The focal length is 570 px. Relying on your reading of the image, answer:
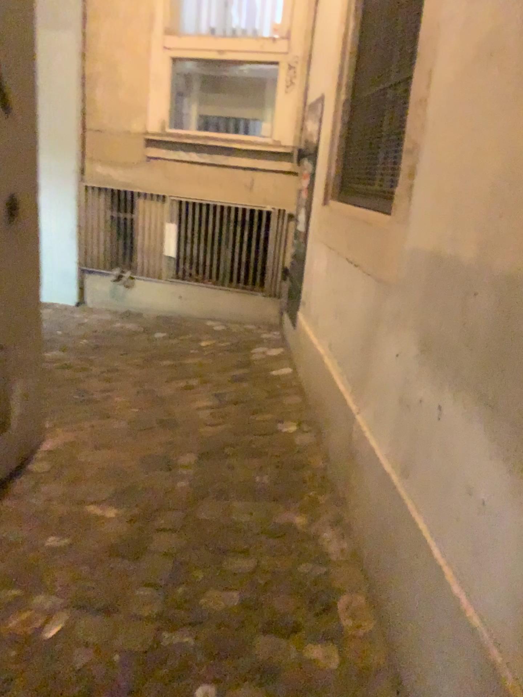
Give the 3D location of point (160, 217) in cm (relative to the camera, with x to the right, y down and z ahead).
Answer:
(-70, -86, 400)

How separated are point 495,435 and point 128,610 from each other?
40.9 inches

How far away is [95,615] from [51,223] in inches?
135

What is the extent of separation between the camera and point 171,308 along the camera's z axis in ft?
13.4

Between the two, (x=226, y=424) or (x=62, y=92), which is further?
(x=62, y=92)

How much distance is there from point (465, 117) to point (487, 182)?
0.19m

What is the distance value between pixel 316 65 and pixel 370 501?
2556 millimetres

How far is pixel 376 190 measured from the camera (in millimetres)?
2020

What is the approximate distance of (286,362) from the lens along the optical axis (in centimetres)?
321

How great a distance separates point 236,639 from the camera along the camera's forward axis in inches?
55.9

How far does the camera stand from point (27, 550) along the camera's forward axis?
1635 mm

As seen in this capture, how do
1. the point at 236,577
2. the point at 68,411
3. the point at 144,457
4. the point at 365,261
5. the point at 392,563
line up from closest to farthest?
1. the point at 392,563
2. the point at 236,577
3. the point at 365,261
4. the point at 144,457
5. the point at 68,411

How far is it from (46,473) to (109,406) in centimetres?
62

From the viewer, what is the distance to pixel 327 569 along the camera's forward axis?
65.3 inches

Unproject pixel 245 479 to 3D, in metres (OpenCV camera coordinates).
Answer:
(-0.06, 0.50, 2.09)

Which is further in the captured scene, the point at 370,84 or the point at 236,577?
the point at 370,84

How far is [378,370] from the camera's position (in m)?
1.64

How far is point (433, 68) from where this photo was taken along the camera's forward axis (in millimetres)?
1371

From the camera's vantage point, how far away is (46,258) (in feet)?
14.4

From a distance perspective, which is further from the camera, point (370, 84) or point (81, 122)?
point (81, 122)

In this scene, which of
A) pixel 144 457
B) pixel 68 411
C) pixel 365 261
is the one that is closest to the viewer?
pixel 365 261

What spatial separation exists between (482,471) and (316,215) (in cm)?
198

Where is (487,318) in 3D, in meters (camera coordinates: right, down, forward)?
(0.42, -0.04, 1.05)
